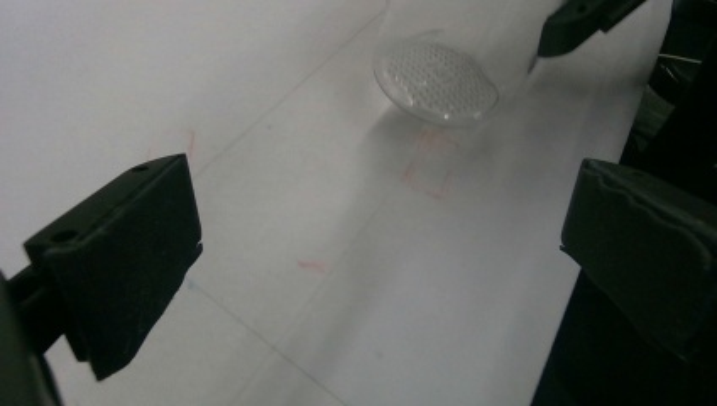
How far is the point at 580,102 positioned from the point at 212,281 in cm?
27.2

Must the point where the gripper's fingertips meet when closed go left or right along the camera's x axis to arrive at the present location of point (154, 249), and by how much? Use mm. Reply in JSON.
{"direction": "left", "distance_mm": 44}

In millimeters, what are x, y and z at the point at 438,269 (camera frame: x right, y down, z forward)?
(41, 34, 190)

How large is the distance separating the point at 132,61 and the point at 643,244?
284mm

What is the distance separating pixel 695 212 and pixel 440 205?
149mm

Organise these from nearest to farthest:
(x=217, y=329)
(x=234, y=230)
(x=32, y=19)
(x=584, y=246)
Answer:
(x=584, y=246) < (x=217, y=329) < (x=234, y=230) < (x=32, y=19)

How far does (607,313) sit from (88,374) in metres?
0.24

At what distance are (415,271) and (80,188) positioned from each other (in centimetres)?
18.1

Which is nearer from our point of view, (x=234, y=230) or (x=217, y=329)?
(x=217, y=329)

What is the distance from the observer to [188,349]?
160mm

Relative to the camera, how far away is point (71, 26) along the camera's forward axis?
25.2 cm

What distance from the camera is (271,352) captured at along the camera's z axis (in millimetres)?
163

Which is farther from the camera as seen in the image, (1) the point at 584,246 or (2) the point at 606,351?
(2) the point at 606,351

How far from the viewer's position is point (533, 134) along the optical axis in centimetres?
24.4

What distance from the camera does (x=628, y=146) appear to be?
0.25m

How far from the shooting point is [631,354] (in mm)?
174

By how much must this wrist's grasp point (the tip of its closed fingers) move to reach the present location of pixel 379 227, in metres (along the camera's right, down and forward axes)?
(0.007, 0.018, 0.091)

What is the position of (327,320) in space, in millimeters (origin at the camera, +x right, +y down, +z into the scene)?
(-15, 55, 172)

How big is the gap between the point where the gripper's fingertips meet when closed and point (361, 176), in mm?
105

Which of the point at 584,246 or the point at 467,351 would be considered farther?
the point at 467,351

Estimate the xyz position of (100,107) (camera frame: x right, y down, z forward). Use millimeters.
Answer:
(-155, -58, 219)

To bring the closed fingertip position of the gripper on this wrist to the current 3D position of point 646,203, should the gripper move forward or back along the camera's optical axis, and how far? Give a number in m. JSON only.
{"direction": "back", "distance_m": 0.043}

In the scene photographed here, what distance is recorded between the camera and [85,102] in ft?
0.72

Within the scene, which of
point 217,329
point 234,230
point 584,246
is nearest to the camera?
point 584,246

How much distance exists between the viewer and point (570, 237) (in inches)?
3.24

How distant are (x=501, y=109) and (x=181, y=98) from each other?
20.9 centimetres

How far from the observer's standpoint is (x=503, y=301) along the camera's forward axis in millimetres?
186
